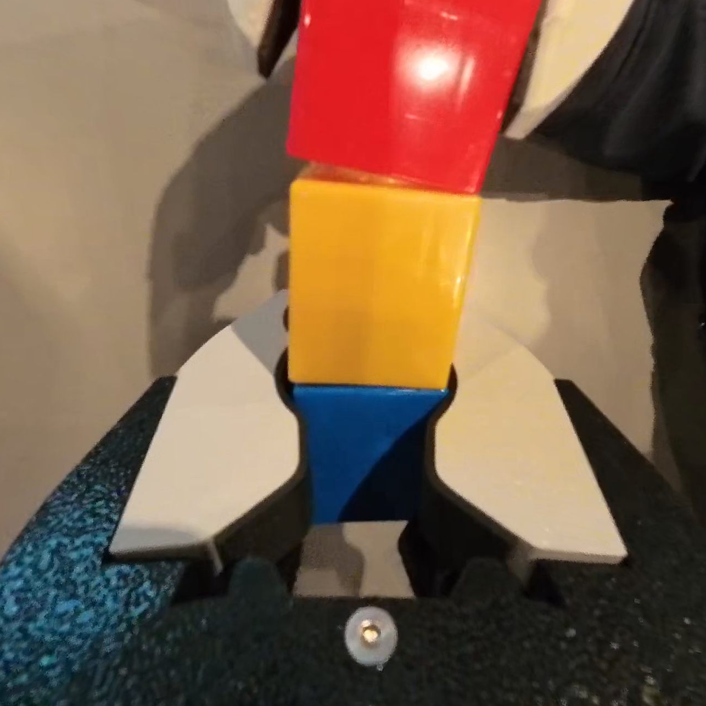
- greater camera distance (pixel (609, 381), the yellow block located at (381, 286)): Pixel (609, 381).
- measured depth of the blue block located at (358, 451): 9.2 cm.
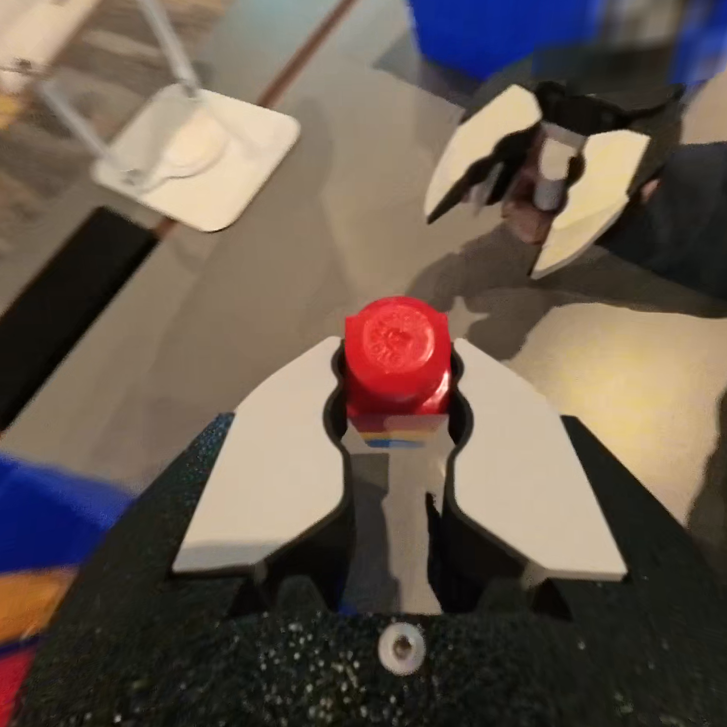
- greater camera distance (the grey table located at (241, 307), the red block located at (398, 361)): The grey table.
- measured depth of pixel (106, 224): 48.9 cm.
